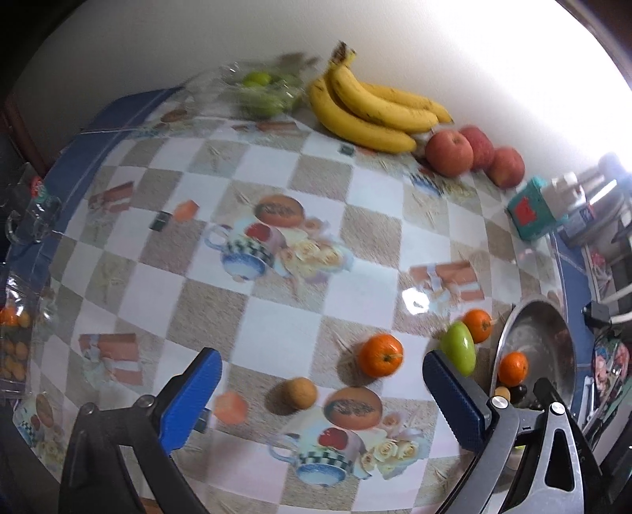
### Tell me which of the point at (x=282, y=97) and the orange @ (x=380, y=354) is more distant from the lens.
point at (x=282, y=97)

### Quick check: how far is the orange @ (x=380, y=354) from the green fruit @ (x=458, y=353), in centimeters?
7.5

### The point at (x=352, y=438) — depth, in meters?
0.173

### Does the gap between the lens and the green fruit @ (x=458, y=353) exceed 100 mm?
yes

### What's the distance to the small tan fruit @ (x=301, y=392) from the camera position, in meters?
0.164

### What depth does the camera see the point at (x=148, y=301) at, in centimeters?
18.9

